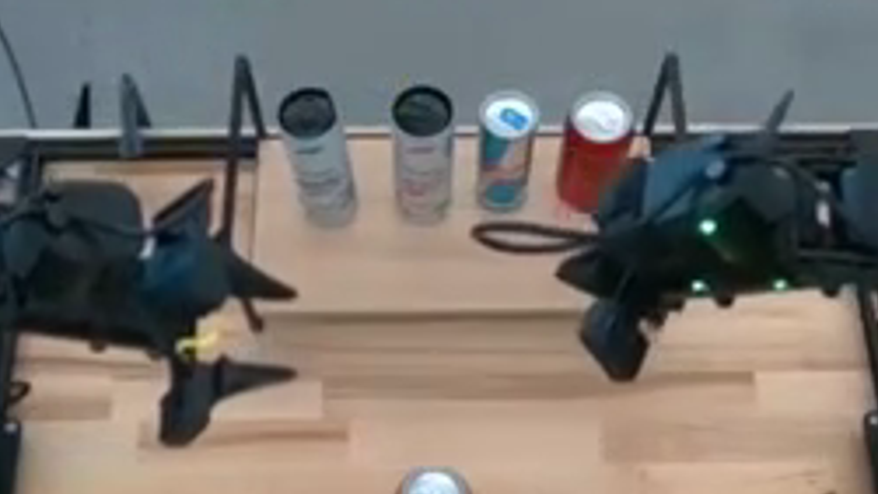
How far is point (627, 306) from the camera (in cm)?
75.8
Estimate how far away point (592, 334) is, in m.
0.75
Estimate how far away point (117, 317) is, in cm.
74.8
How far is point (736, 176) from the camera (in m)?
0.66
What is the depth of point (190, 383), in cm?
75.4
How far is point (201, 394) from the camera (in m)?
0.75
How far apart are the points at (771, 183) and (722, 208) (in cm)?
3.2
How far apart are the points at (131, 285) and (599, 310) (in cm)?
32.0
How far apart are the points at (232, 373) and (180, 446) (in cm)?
6.3
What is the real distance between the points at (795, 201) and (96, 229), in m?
0.43
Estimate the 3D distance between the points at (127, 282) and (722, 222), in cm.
39.5
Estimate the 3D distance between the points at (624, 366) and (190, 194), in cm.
33.7
